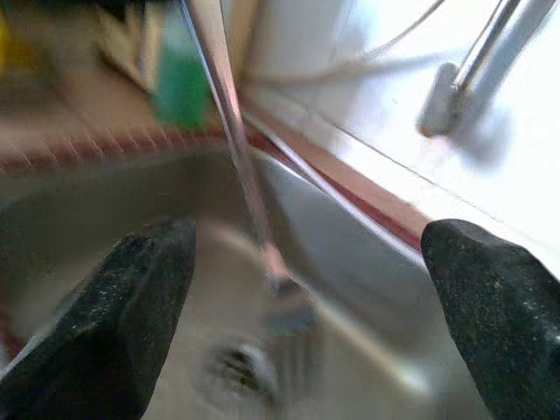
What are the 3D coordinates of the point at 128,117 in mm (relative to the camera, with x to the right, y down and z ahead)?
(-161, -93, 367)

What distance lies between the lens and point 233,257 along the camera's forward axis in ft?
1.538

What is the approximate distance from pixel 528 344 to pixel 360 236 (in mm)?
323

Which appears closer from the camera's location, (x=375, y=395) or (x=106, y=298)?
(x=106, y=298)

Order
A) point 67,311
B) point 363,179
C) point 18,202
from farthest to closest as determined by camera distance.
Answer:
point 363,179 → point 18,202 → point 67,311

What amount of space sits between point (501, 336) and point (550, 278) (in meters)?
0.014

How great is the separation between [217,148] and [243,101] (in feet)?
0.437

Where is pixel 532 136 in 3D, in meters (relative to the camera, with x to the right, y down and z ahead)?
(0.249, -0.069, 0.344)

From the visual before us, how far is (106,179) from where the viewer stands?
0.324 meters

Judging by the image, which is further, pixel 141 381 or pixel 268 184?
pixel 268 184

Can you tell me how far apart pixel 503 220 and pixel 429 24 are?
0.226 meters

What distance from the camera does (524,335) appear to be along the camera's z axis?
0.061 m

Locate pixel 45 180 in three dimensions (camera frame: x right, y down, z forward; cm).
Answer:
(-18.9, -2.0, 27.9)

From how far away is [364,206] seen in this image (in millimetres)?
391

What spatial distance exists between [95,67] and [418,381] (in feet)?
1.716

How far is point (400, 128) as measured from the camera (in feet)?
1.359

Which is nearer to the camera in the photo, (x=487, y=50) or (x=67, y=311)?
(x=67, y=311)

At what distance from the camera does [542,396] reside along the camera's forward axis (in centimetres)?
5.8

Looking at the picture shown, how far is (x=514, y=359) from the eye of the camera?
64 millimetres

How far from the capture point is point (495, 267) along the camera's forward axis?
6.9 cm

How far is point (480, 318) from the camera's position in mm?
73

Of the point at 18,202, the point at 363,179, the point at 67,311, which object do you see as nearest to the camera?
the point at 67,311

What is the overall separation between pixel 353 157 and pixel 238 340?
265 millimetres
